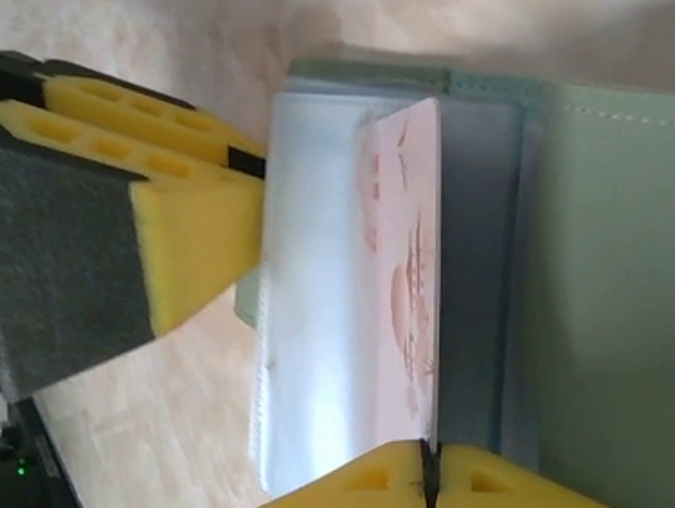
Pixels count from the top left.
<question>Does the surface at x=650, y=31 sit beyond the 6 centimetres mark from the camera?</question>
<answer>Yes</answer>
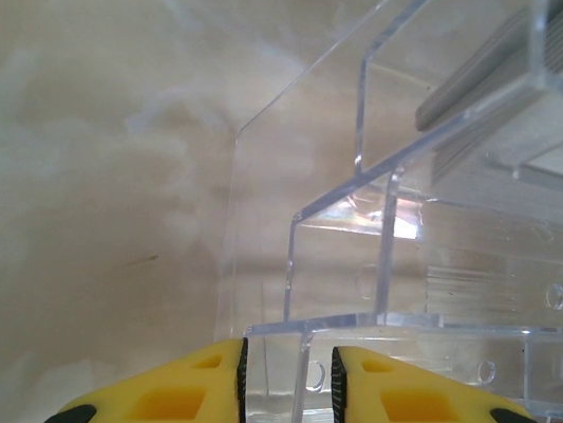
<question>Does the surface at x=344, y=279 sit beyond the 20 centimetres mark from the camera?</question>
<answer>No</answer>
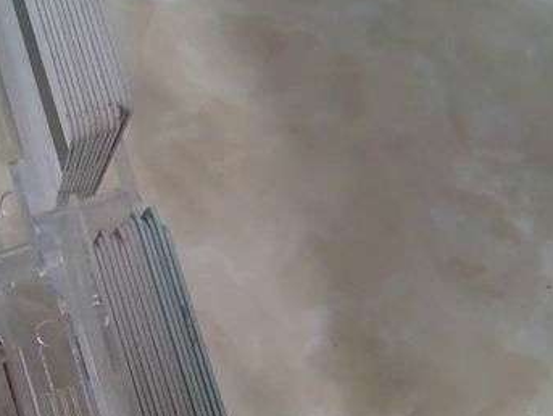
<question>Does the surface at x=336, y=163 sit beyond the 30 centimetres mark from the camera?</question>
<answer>No</answer>
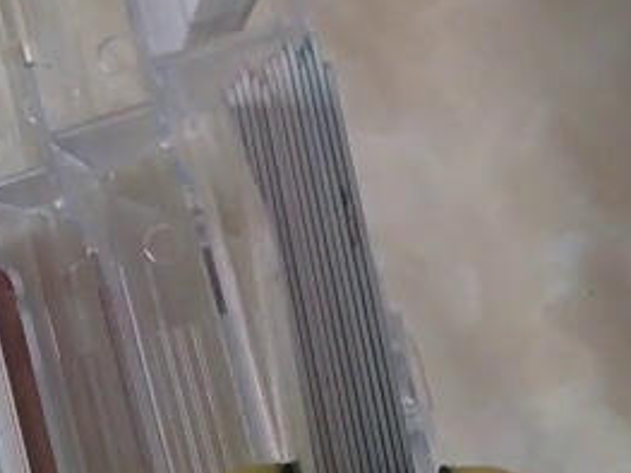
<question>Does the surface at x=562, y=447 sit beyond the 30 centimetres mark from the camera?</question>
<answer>No</answer>
